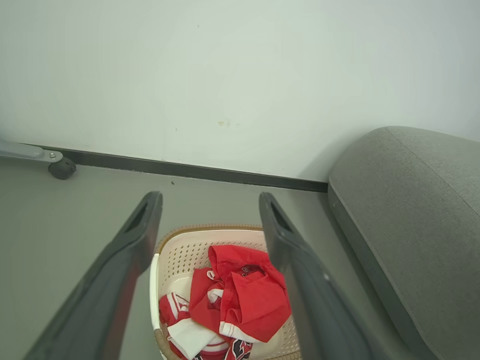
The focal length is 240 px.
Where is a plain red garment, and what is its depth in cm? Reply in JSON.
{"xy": [250, 314], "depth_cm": 38.4}
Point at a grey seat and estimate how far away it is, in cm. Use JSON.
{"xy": [428, 196], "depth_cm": 46.6}
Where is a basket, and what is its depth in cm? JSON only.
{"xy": [181, 248], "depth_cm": 47.3}
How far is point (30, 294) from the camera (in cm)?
43.8
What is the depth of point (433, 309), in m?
0.42
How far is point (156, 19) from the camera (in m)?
0.47
